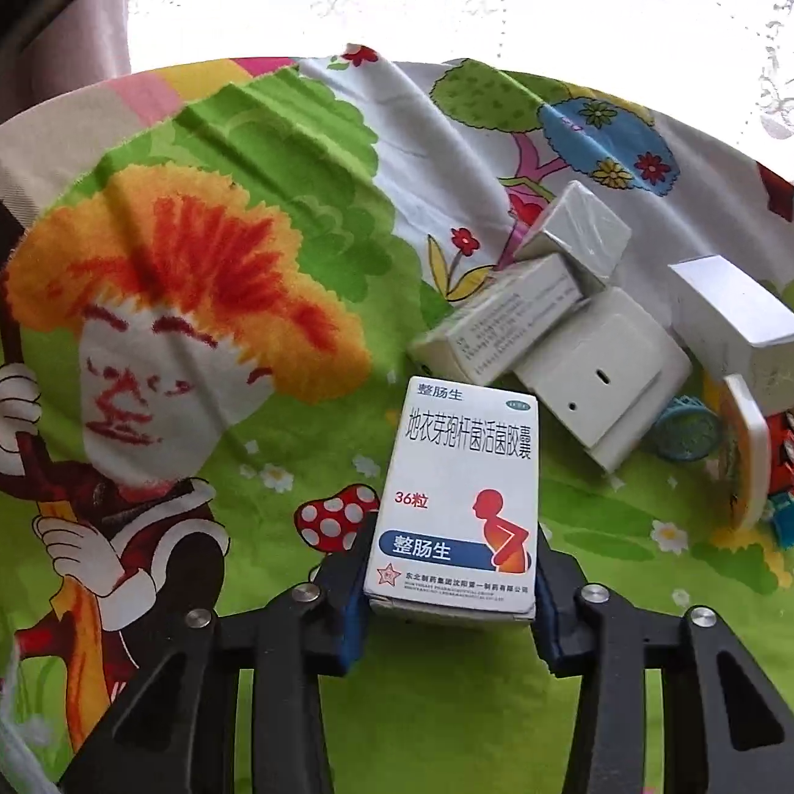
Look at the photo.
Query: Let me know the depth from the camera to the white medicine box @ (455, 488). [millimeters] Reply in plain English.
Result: From where the picture was taken, the white medicine box @ (455, 488) is about 95 mm away.
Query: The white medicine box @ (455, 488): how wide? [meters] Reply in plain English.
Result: Measured across, the white medicine box @ (455, 488) comes to 0.040 m.
